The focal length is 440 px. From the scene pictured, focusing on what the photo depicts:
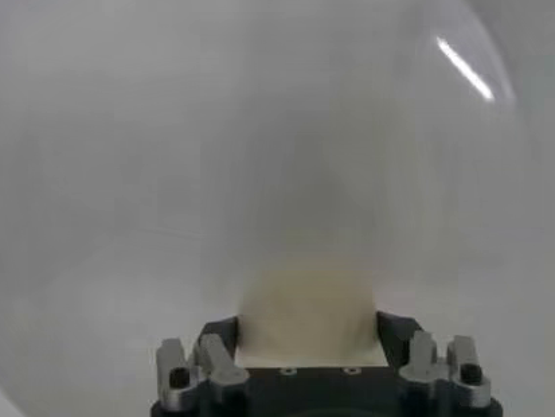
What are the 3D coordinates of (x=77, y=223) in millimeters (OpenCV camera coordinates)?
(-101, 8, 226)

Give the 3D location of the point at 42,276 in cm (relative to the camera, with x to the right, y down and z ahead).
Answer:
(-11.8, 3.4, 22.4)

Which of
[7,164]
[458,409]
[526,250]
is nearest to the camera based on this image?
[458,409]

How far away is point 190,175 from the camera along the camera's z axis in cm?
23.7

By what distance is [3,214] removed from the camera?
8.60 inches

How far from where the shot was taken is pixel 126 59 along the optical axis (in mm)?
228

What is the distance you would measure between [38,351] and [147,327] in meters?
0.054

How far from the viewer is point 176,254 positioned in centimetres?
23.6

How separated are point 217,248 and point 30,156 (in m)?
0.102

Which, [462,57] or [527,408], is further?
[527,408]

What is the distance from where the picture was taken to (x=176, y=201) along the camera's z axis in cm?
23.6

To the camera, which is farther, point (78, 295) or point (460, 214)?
point (460, 214)

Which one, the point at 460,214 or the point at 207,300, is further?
the point at 460,214

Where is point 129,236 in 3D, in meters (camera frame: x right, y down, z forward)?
(-0.077, 0.014, 0.232)

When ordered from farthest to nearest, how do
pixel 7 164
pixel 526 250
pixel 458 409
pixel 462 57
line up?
pixel 526 250 > pixel 462 57 > pixel 7 164 > pixel 458 409

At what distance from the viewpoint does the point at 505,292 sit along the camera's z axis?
0.276m

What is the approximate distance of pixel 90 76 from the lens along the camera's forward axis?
22.5 centimetres

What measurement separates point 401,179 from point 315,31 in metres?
0.096

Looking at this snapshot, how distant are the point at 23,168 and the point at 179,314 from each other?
106 mm

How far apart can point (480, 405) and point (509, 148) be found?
166mm

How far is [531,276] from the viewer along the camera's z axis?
281 millimetres

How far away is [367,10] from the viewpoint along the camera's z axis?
9.64 inches

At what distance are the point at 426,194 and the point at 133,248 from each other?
0.169 meters
